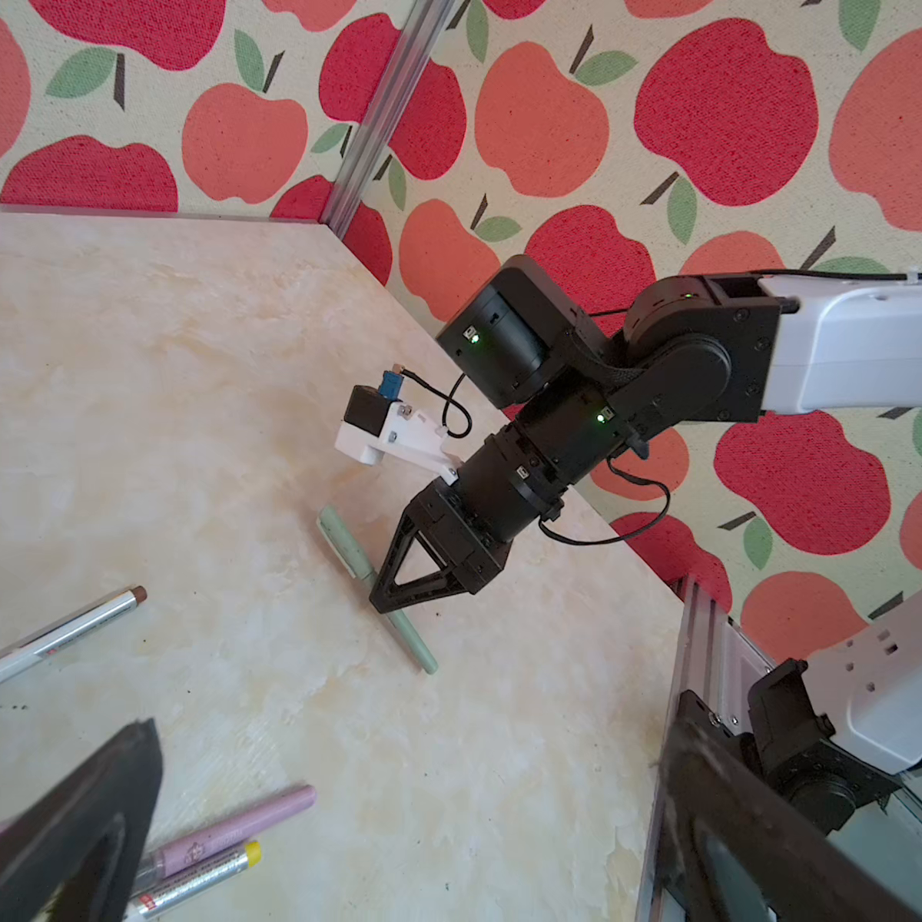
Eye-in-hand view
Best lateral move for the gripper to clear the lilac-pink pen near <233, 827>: right.
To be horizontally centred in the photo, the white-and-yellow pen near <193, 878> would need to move right.
